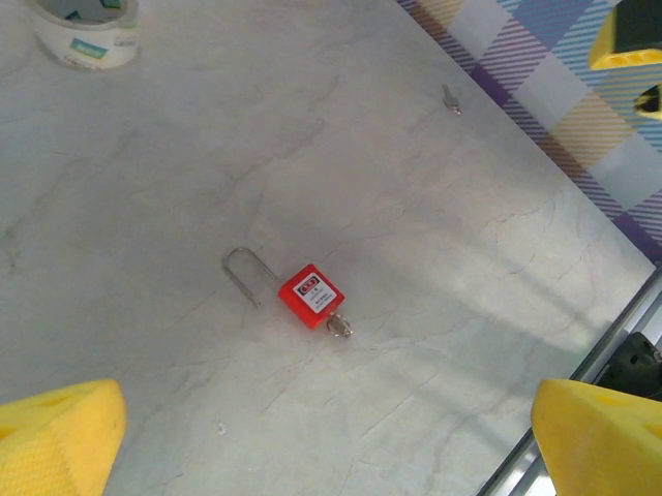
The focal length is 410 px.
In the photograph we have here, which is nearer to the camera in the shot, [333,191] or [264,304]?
[264,304]

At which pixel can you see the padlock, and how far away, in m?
[310,295], 0.352 m

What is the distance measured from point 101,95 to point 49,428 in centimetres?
43.1

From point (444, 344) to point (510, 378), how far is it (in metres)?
0.075

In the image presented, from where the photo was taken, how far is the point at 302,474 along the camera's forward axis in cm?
30.0

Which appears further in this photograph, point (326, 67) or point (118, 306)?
point (326, 67)

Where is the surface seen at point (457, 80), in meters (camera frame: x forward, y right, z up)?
(0.639, 0.210, 0.268)

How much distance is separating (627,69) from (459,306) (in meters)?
0.440

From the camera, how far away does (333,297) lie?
357mm

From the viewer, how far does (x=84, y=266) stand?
1.067 ft

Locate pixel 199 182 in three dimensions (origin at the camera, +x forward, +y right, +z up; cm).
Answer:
(39.8, -12.4, 6.6)

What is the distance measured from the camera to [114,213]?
1.163 ft

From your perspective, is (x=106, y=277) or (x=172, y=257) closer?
(x=106, y=277)

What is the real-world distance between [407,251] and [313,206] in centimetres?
11.1

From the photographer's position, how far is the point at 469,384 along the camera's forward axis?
37.9 cm

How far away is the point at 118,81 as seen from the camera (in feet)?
1.405

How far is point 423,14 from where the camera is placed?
29.94 inches

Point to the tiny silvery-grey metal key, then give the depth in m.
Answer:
(339, 327), 0.364 m

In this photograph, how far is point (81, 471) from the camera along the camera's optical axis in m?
0.079
